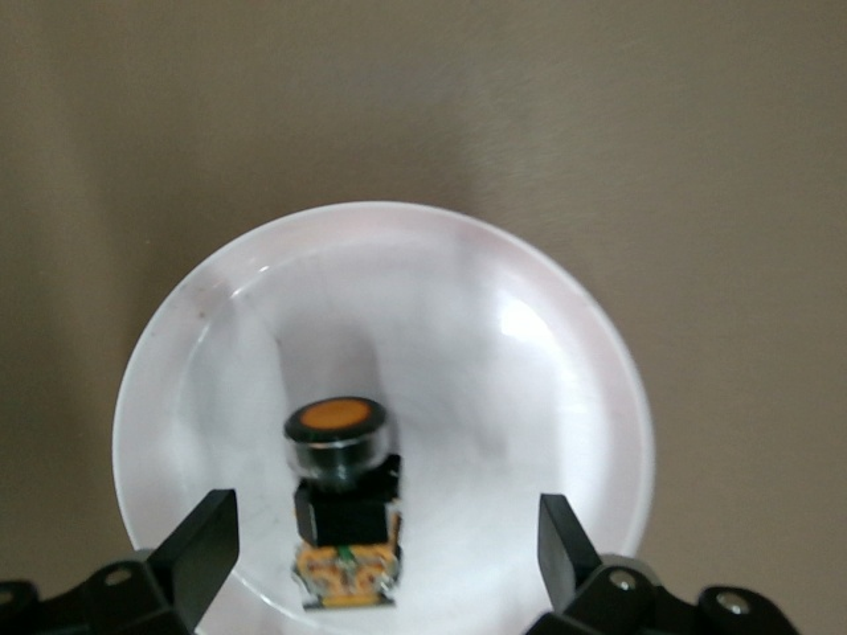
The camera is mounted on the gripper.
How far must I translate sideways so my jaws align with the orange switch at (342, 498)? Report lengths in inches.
Left by 0.6 inches.

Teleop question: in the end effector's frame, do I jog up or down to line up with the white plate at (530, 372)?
Up.

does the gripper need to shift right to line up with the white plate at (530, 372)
Yes.

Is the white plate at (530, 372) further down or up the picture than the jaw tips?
Up.

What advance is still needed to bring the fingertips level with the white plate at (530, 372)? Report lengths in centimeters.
2.3 centimeters.

